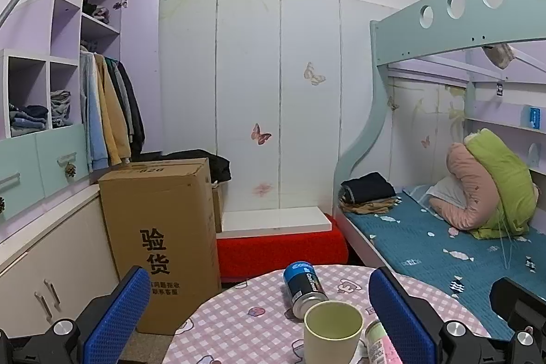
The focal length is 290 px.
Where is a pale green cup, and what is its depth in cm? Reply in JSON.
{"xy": [332, 324], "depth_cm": 36.2}
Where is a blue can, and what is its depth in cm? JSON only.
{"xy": [304, 287], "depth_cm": 46.7}
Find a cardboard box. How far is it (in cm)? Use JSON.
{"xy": [157, 206], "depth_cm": 106.2}
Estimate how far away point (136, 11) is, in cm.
137.6
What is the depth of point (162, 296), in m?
1.194
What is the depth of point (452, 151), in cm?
146.7
